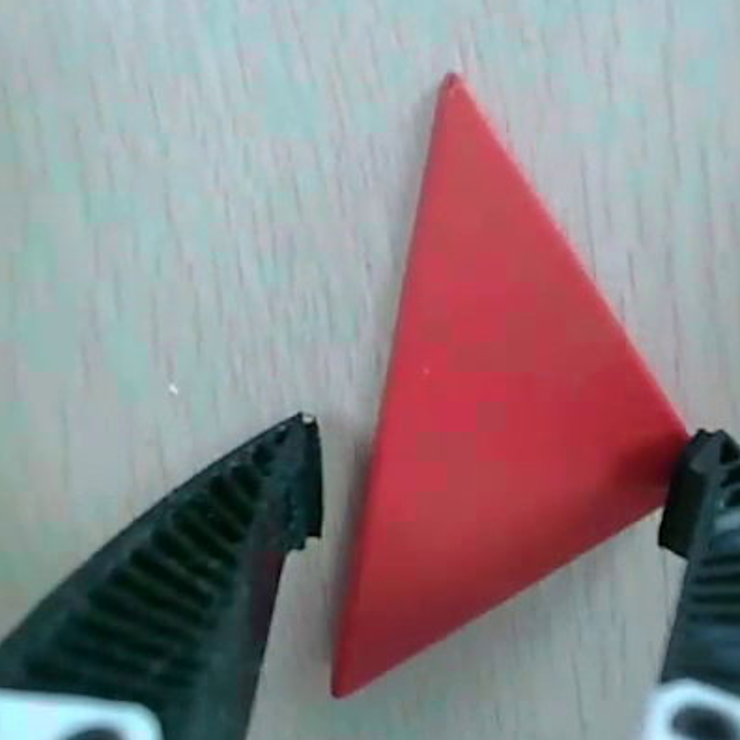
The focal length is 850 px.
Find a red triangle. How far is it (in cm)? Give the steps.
Location: (529, 440)
Endpoints: (387, 383), (686, 439)
Size in the image = sqrt((686 - 387)^2 + (439 - 383)^2) = 304 px
Actual size: about 4.5 cm
Depth = focal length * actual size / size in the image = 850 * 4.5 / 304 = 12.6 cm
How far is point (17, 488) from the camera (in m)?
0.13
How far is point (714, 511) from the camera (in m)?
0.10
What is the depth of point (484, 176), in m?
0.12
